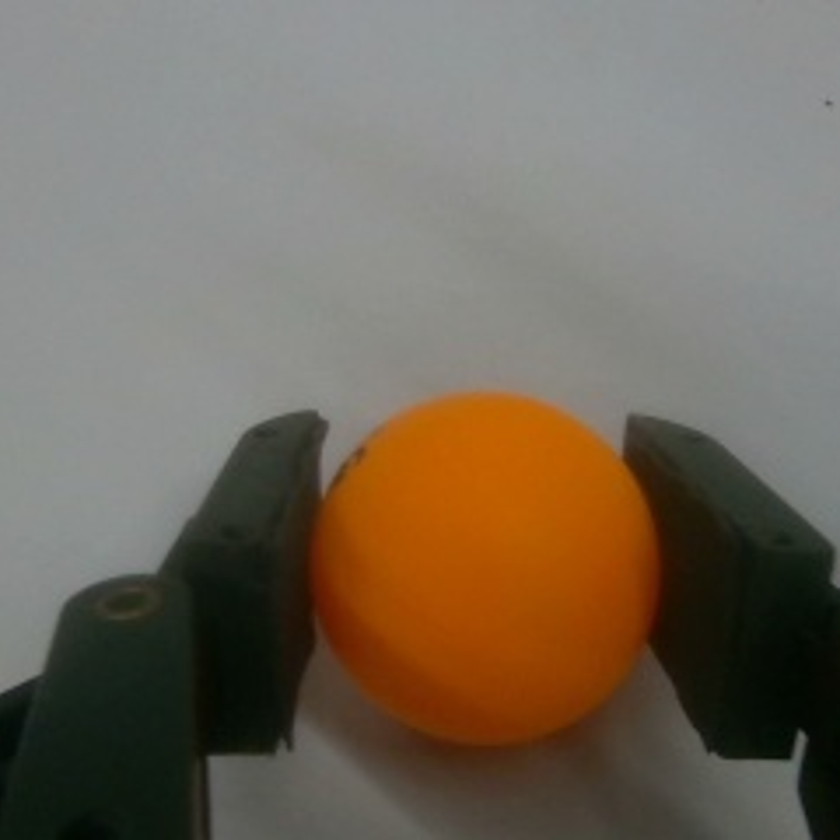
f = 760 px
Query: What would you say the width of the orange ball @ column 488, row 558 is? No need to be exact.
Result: 4 cm wide.
